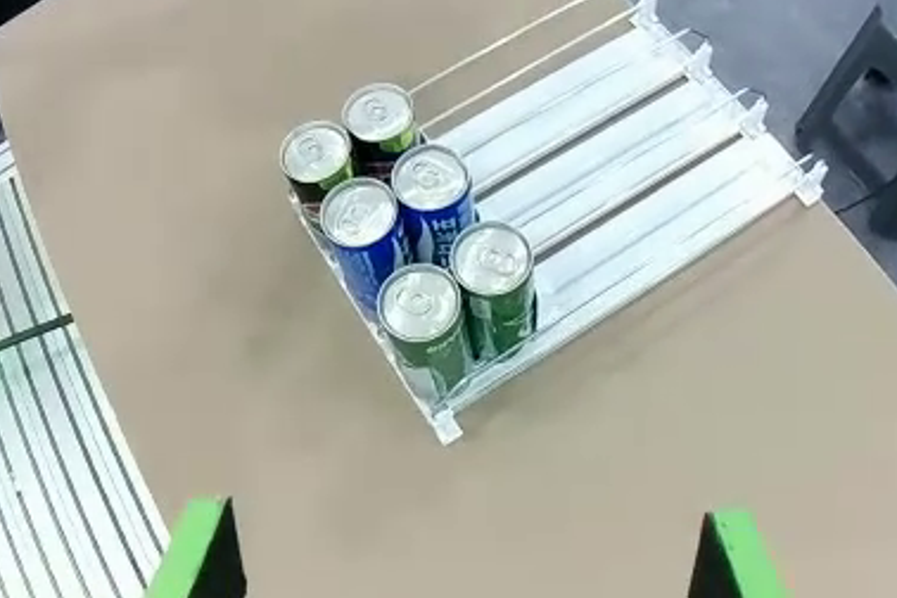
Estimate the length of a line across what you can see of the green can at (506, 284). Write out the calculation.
True size ≈ 4.2 cm
Opposite edges: (466, 296), (532, 278)
Apparent size = √((532 − 466)² + (296 − 278)²) = 68 px
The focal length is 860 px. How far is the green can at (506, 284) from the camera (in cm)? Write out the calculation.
Distance from the camera = focal length × true size / apparent size = 860 × 4.2 / 68 = 53.1 cm
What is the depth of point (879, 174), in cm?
162.2
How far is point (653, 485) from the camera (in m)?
0.595
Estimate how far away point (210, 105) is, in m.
0.781
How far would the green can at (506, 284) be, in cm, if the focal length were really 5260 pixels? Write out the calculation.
Distance from the camera = focal length × true size / apparent size = 5260 × 4.2 / 68 = 324.9 cm
